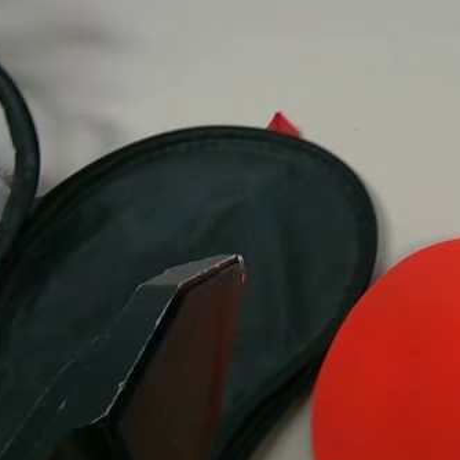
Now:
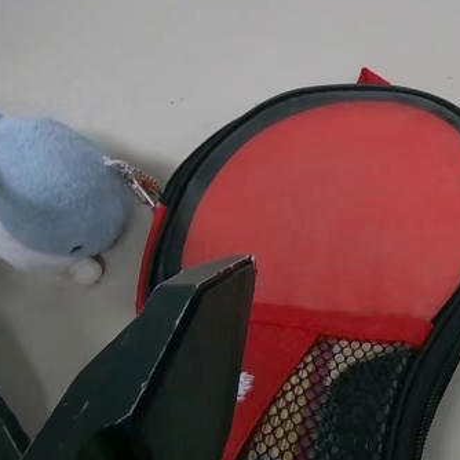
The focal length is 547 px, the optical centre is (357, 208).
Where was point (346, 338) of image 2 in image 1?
hidden
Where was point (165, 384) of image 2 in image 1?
on the gripper
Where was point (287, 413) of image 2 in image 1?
hidden
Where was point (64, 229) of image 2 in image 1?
out of view
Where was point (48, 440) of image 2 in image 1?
on the gripper
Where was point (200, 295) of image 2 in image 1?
on the gripper
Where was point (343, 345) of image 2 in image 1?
hidden
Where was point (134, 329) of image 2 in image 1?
on the gripper
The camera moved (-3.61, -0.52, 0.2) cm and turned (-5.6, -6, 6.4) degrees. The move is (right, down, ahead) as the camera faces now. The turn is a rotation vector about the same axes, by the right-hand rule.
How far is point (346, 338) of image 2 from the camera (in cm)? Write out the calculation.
Same point in image 1: hidden, so can't triangulate
Depth by eye ≈ 20.3 cm
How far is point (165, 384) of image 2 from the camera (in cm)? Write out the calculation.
Same point in image 1: it moves with the camera, so can't triangulate
Depth by eye ≈ 6.3 cm
